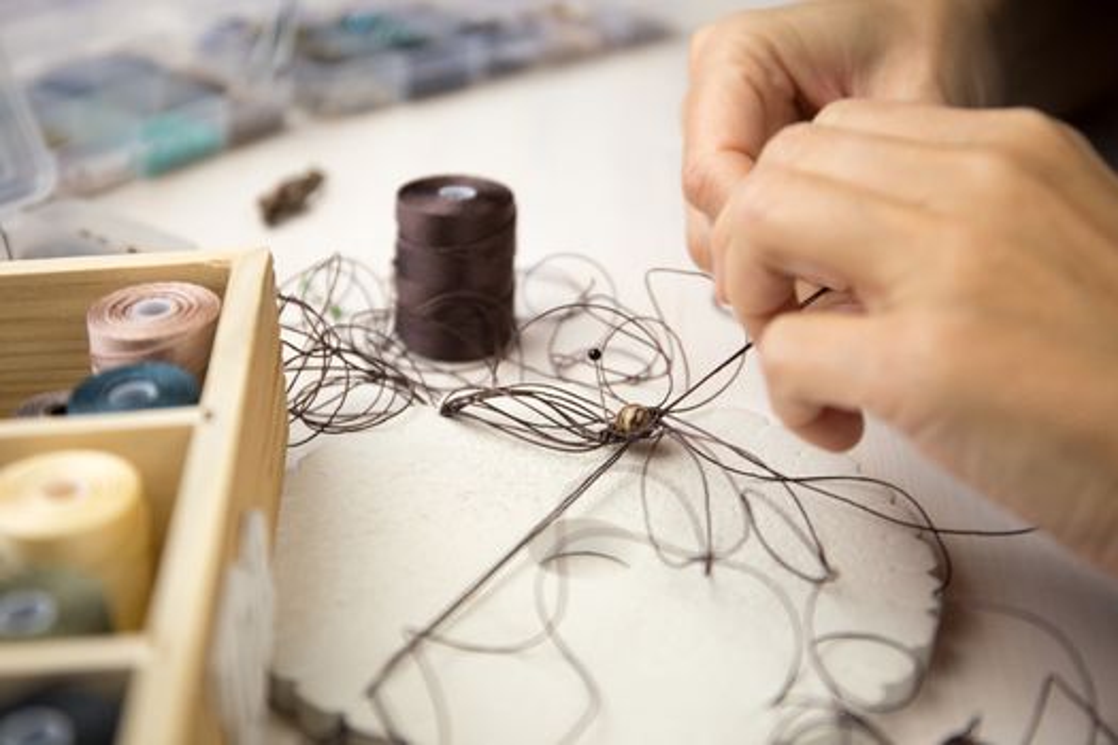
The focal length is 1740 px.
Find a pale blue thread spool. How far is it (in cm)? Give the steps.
Pixel: (135, 390)
Opposite edges: (71, 396), (196, 382)
Apparent span = sqrt((196 - 71)^2 + (396 - 382)^2) = 126 px
True span: about 2.8 cm
Distance = focal length * true span / apparent span = 1740 * 2.8 / 126 = 38.7 cm
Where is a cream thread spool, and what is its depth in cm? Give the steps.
Pixel: (154, 326)
Opposite edges: (90, 333), (216, 320)
Apparent span = sqrt((216 - 90)^2 + (333 - 320)^2) = 127 px
True span: about 3.0 cm
Distance = focal length * true span / apparent span = 1740 * 3.0 / 127 = 41.1 cm
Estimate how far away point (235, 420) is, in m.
0.37
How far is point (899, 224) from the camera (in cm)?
36.4
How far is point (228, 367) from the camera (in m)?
0.39
